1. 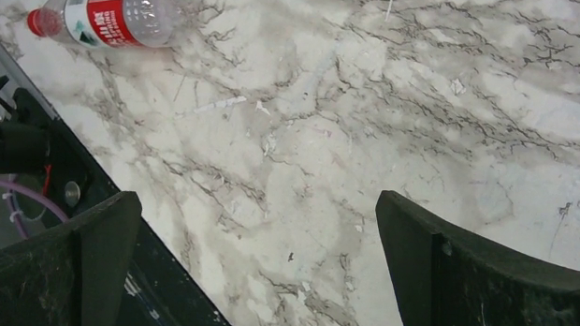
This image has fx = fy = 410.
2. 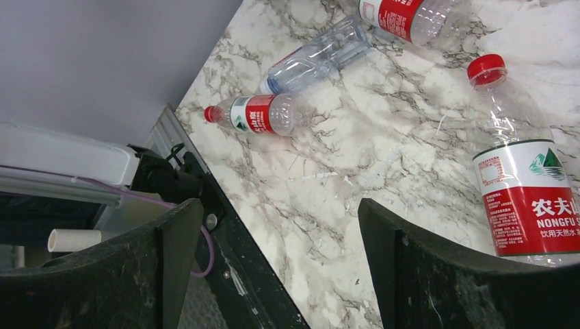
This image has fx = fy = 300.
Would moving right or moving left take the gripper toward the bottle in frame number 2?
right
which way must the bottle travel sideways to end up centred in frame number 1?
right
